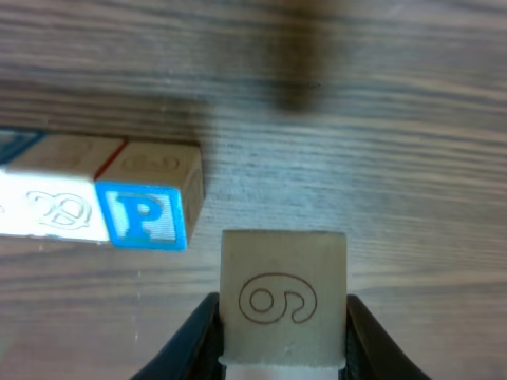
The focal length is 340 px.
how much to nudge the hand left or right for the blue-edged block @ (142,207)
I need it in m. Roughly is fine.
left: 0.05
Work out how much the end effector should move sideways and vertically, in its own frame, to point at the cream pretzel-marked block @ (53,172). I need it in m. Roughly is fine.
left: 0.08, then up: 0.03
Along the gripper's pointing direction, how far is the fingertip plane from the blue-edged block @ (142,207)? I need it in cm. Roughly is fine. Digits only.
3
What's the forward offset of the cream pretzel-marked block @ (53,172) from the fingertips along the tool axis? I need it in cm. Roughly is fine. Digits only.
3
